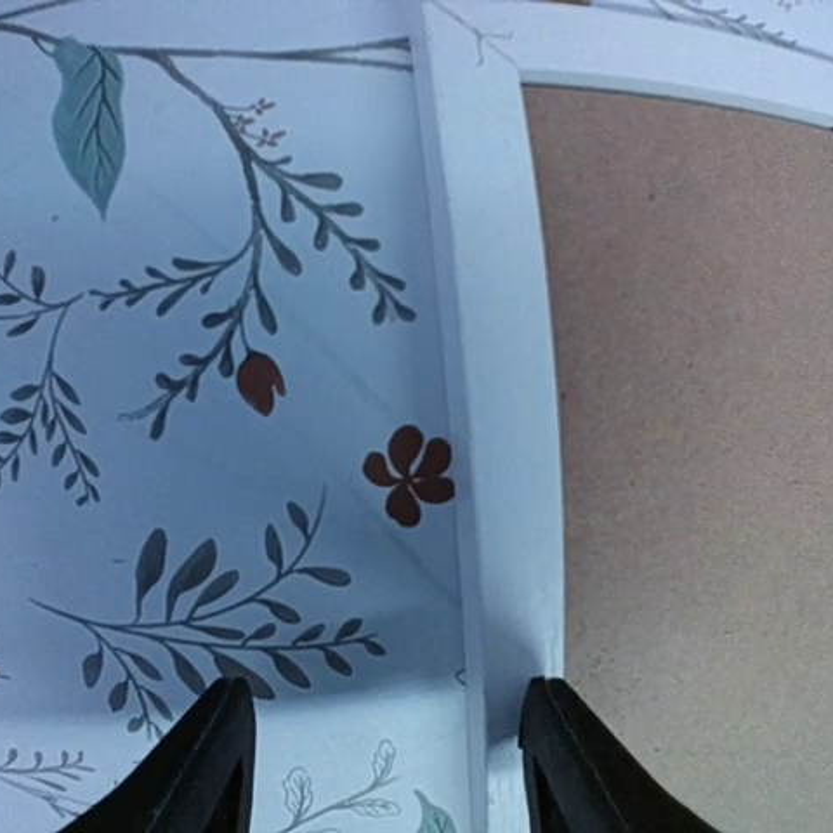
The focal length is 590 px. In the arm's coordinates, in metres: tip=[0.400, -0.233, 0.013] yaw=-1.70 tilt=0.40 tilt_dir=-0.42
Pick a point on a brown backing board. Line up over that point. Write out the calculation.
Brown backing board: at (748, 295)
Where the gripper would land: (381, 672)
Error right in the image ≈ 0.073 m
Error up in the image ≈ 0.073 m
Image right, in the arm's axes = (cos(yaw), sin(yaw)) = (cos(-1.70), sin(-1.70)) = (-0.129, -0.992)
Image up, in the arm's axes = (-sin(yaw), cos(yaw)) = (0.992, -0.129)
Move = error right × image right + error up × image up = 0.073 × (-0.129, -0.992) + 0.073 × (0.992, -0.129) = (0.063, -0.082) m
New position = tip + move = (0.400, -0.233) + (0.063, -0.082) = (0.463, -0.315) m
Distance to move = √(0.063² + (-0.082)²) = 0.103 m
Lined up to begin with (within 0.02 m)? 0.103 ≥ 0.02, so no
